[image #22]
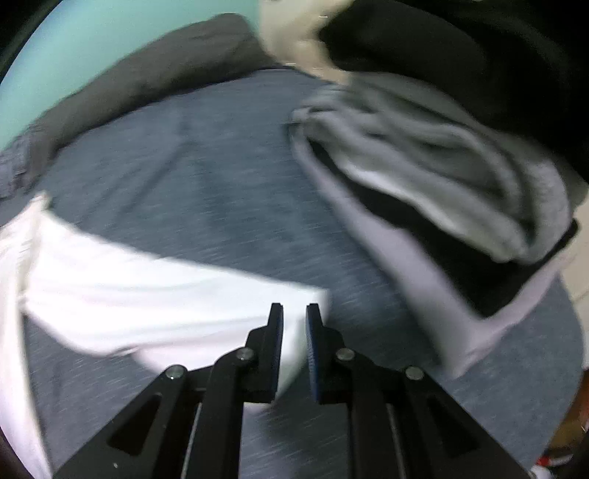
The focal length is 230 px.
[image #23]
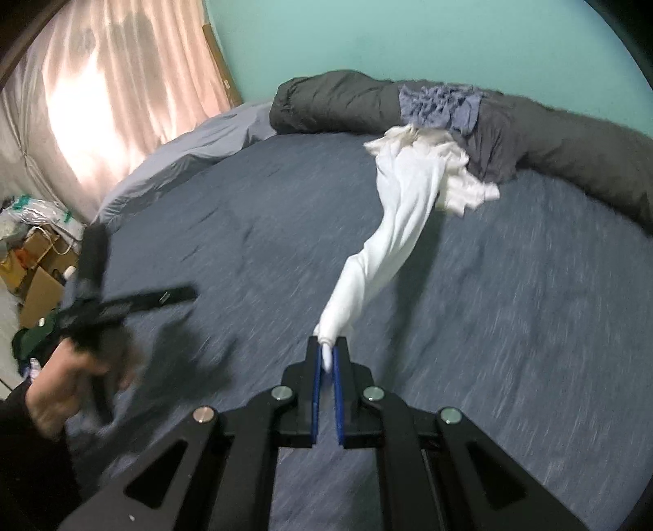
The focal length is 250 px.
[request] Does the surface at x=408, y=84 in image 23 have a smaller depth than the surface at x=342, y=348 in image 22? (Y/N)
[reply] N
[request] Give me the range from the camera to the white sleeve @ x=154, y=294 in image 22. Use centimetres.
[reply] roughly 16.4 cm
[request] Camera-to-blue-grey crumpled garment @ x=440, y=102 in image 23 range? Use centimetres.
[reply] roughly 48.8 cm
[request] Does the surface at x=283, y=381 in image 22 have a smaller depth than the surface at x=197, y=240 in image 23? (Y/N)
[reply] Y
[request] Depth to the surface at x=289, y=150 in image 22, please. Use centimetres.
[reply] roughly 29.9 cm
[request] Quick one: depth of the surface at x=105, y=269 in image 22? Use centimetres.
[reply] roughly 17.7 cm
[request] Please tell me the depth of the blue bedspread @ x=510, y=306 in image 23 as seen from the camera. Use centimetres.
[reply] roughly 24.1 cm
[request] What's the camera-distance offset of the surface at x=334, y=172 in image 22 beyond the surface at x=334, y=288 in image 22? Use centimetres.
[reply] roughly 4.8 cm
